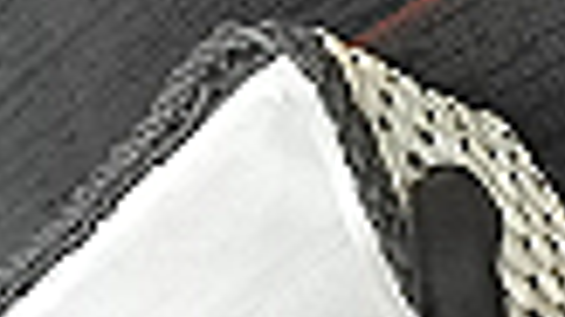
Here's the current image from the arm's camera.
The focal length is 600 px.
**depth from camera for the spot at pixel x=93, y=10
(a) 84.2 inches (b) 22.2 inches (c) 43.2 inches**
(b) 22.2 inches

**depth from camera for the spot at pixel x=65, y=99
(a) 48.8 inches (b) 102.7 inches (c) 11.0 inches (d) 23.2 inches**
(d) 23.2 inches

**depth from camera for the spot at pixel x=72, y=58
(a) 16.4 inches (b) 22.9 inches**
(b) 22.9 inches

**depth from camera for the spot at pixel x=120, y=86
(a) 6.4 inches (b) 3.5 inches (c) 21.3 inches (d) 11.7 inches**
(c) 21.3 inches

**depth from camera for the spot at pixel x=540, y=127
(a) 12.9 inches (b) 20.6 inches (c) 8.1 inches**
(a) 12.9 inches

